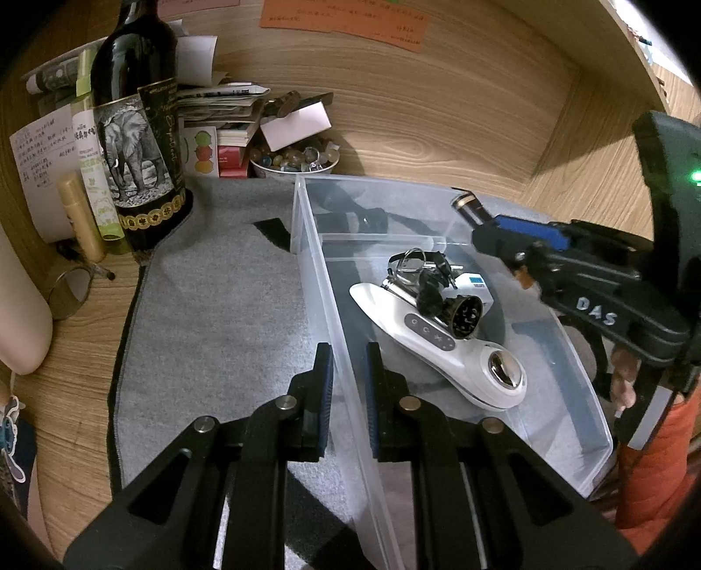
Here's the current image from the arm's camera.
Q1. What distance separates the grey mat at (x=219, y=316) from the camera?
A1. 17.9 centimetres

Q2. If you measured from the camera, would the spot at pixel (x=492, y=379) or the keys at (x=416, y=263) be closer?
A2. the spot at pixel (x=492, y=379)

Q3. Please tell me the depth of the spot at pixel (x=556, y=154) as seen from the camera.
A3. 35.6 centimetres

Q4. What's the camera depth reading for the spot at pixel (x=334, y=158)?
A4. 29.4 centimetres

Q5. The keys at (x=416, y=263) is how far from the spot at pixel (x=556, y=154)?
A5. 43.1 centimetres

